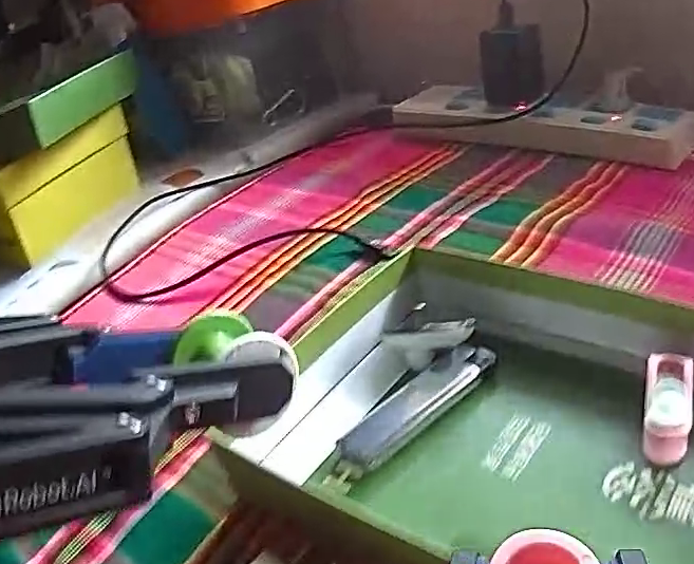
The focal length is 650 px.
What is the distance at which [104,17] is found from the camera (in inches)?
24.96

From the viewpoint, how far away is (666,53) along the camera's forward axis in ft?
1.615

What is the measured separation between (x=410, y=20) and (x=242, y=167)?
0.235m

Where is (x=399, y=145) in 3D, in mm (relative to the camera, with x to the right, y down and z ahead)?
(42, -120, 564)

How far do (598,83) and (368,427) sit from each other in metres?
0.437

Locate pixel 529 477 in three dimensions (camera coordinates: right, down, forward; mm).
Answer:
(68, 74, 230)

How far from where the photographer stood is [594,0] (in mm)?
516

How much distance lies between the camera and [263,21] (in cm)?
62.8

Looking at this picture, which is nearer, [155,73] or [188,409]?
[188,409]

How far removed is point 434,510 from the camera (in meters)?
0.229

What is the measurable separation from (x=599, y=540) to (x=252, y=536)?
13.4 centimetres

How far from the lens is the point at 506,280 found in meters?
0.301

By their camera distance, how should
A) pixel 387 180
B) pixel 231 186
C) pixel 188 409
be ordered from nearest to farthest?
pixel 188 409, pixel 387 180, pixel 231 186

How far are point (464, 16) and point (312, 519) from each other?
21.32 inches

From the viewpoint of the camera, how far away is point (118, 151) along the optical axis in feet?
1.999

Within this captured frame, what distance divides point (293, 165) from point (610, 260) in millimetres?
320

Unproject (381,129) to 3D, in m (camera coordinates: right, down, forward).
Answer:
(0.027, -0.144, 0.607)

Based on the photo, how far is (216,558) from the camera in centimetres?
24.0

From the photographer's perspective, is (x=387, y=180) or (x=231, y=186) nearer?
(x=387, y=180)

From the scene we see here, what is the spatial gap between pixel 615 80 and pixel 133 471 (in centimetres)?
47.6

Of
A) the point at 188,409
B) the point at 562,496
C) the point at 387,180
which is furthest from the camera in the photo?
the point at 387,180

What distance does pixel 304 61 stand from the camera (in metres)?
0.697

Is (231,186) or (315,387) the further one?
(231,186)
